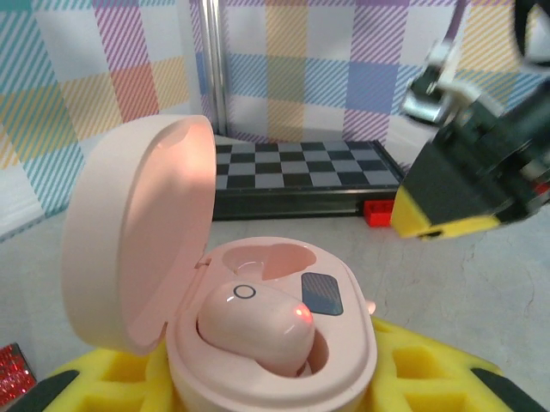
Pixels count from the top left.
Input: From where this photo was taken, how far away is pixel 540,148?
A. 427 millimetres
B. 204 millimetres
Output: B
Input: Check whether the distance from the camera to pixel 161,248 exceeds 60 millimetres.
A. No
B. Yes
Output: B
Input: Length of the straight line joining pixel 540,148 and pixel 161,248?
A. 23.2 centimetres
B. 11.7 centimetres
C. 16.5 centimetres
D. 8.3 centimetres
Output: A
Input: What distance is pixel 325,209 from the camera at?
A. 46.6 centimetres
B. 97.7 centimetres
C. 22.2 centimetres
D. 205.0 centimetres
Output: A
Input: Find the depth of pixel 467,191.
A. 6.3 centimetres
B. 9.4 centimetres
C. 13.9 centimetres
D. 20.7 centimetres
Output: D
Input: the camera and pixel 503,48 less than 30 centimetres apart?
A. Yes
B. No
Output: B
